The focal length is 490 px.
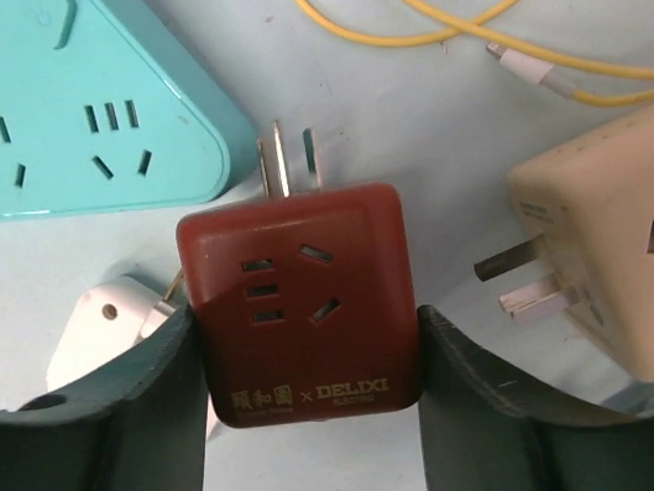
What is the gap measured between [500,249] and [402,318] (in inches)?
2.61

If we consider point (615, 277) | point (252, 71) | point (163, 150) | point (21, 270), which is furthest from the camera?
point (21, 270)

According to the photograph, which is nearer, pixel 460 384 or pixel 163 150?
pixel 460 384

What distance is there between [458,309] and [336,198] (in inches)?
3.10

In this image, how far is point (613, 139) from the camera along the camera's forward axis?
4.46 inches

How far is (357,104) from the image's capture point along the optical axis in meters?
0.163

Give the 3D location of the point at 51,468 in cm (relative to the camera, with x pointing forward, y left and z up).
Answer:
(5.3, 3.1, -2.5)

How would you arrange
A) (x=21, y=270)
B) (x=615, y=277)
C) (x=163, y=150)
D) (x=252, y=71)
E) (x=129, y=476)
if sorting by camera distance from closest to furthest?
(x=129, y=476)
(x=615, y=277)
(x=163, y=150)
(x=252, y=71)
(x=21, y=270)

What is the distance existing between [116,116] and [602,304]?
137 millimetres

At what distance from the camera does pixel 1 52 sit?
5.28 inches

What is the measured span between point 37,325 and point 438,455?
0.163 m

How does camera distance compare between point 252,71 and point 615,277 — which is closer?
point 615,277

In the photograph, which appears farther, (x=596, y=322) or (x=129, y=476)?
(x=596, y=322)

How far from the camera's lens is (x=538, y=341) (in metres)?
0.167

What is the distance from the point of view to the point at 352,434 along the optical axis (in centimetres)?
18.0

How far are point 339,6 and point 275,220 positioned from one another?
87 mm

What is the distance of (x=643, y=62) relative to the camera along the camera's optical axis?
151mm

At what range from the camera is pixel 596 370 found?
166mm

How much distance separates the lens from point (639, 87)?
151mm

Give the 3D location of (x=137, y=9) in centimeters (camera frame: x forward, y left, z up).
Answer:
(14.3, 5.6, 7.0)

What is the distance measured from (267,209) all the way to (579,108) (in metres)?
0.109

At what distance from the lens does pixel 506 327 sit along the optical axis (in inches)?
6.60

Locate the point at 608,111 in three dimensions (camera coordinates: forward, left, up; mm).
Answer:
(153, -89, 42)
